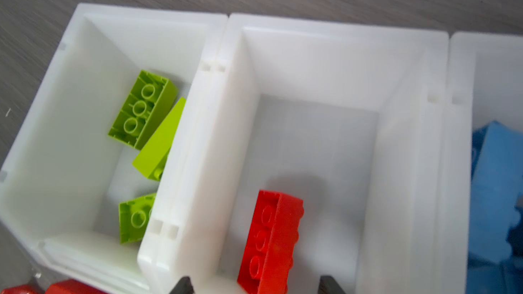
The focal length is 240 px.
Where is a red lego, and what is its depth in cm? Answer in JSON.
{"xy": [271, 246], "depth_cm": 15.0}
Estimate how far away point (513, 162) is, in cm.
11.7
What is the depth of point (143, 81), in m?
0.221
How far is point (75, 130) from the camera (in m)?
0.181
